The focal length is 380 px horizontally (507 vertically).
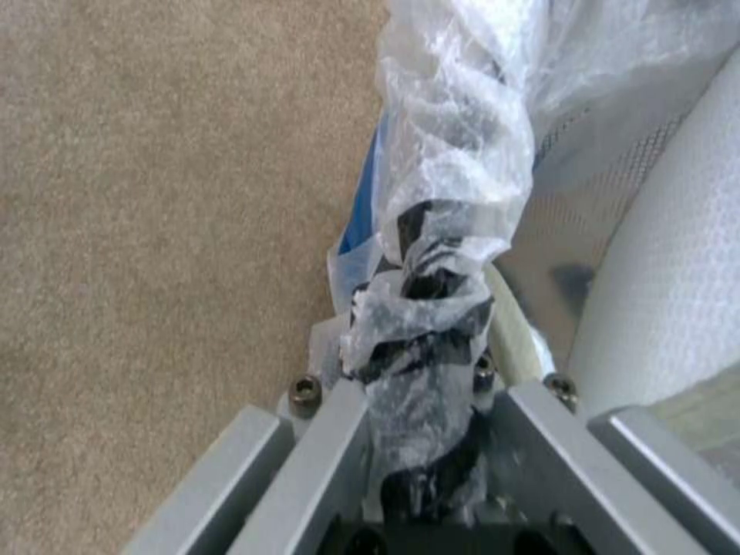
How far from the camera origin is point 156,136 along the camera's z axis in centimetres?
30.7

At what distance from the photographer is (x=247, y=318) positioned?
30.5 cm

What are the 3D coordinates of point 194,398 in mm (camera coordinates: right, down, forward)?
(-130, 67, 280)

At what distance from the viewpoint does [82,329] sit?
0.262m

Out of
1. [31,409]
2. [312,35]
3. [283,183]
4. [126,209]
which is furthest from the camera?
[312,35]

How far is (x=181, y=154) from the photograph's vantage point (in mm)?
312

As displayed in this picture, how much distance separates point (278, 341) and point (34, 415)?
16.2cm

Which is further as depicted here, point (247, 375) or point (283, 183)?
point (283, 183)

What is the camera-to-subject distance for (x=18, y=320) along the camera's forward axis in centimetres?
25.1

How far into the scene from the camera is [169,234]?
295 millimetres

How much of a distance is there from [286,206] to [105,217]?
13.8cm

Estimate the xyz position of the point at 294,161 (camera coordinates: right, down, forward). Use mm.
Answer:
(-68, -82, 347)

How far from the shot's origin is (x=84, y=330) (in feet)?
0.862

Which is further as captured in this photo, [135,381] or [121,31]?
[121,31]

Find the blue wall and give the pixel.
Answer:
(361, 208)

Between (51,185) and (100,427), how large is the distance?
0.138m

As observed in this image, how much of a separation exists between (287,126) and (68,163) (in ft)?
0.561

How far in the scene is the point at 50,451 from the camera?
0.243 meters
